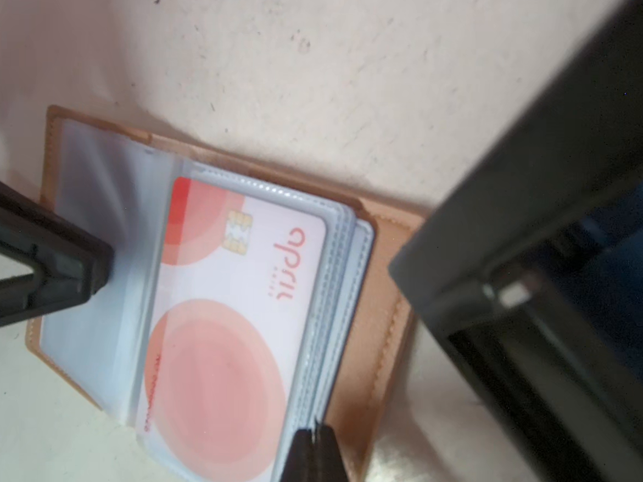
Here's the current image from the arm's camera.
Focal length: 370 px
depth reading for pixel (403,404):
10.1 centimeters
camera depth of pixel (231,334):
10.9 centimeters
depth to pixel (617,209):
7.0 centimeters
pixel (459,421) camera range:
9.4 centimeters
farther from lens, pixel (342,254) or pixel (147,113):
Pixel (147,113)
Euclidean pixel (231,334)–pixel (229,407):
2.1 centimeters
